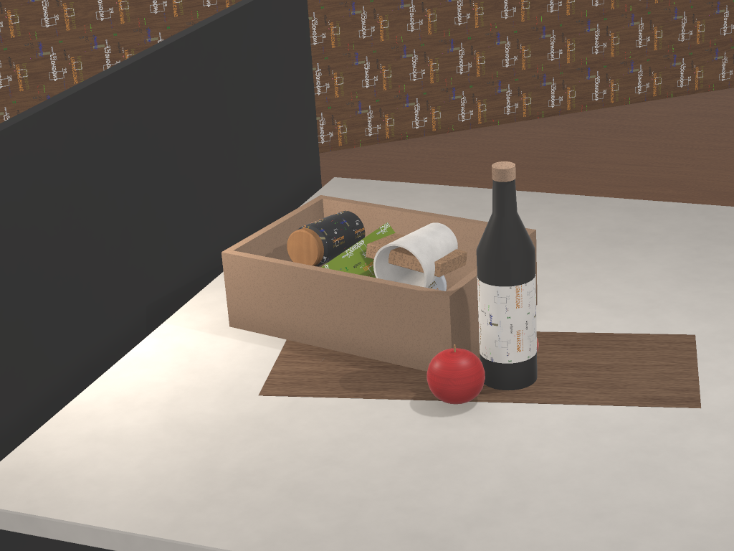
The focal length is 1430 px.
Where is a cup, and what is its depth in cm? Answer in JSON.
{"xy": [423, 249], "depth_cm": 200.5}
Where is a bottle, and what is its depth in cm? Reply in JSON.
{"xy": [507, 290], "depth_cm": 183.7}
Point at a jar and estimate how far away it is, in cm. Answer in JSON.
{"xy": [325, 238], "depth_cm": 211.1}
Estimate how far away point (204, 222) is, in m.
2.324
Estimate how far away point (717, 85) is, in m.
5.555
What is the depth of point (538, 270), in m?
2.254
